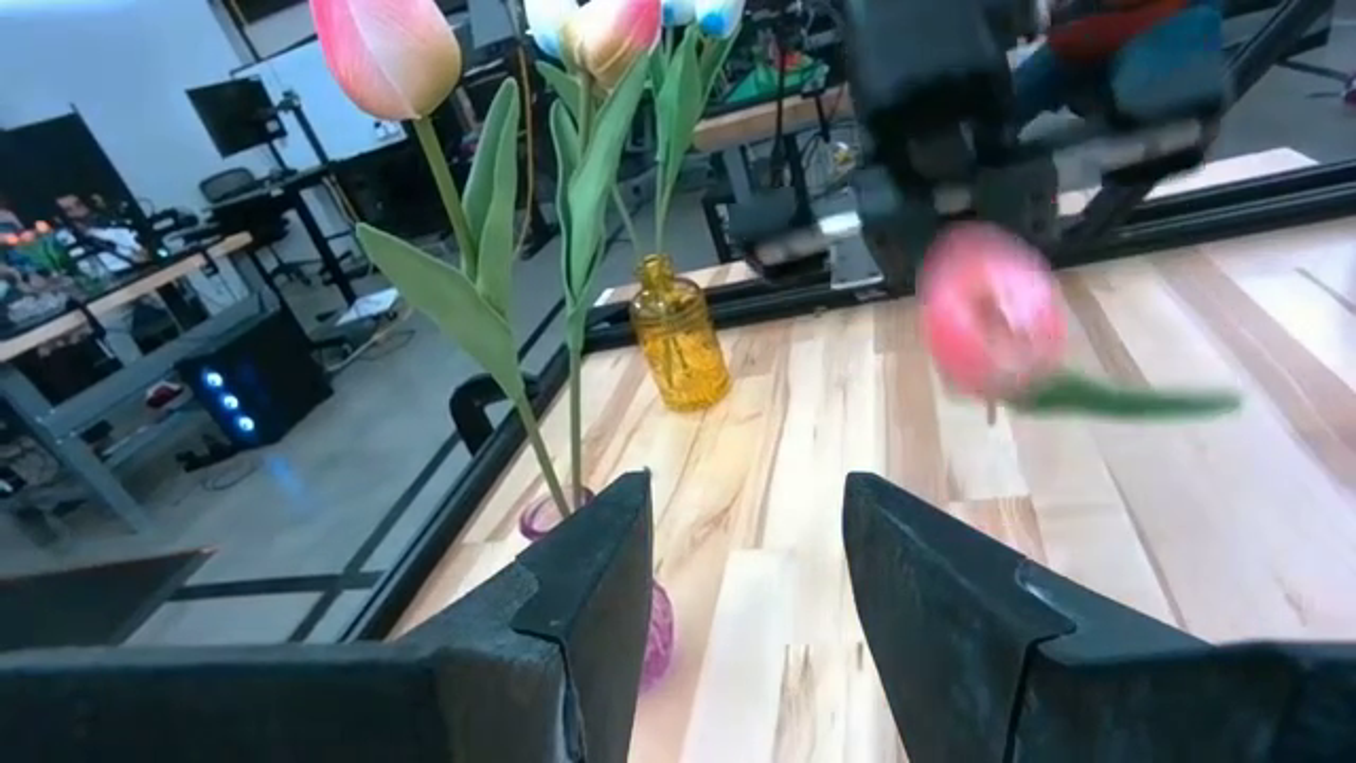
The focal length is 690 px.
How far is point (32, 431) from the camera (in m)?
2.678
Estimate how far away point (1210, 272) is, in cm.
52.9
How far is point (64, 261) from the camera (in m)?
3.109
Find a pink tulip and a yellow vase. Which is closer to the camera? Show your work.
Pink tulip: pixel (388, 41), depth ≈ 17.3 cm
Yellow vase: pixel (670, 318), depth ≈ 56.0 cm
Depths: 17.3 < 56.0
Answer: pink tulip
